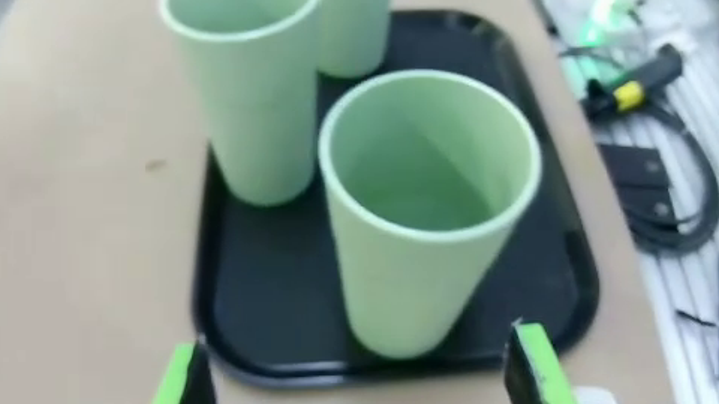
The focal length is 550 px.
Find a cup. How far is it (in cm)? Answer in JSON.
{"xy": [237, 9], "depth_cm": 33.5}
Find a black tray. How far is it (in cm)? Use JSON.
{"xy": [267, 300], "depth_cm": 34.6}
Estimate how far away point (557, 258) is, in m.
0.35
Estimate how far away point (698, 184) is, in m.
0.56
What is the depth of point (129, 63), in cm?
49.9
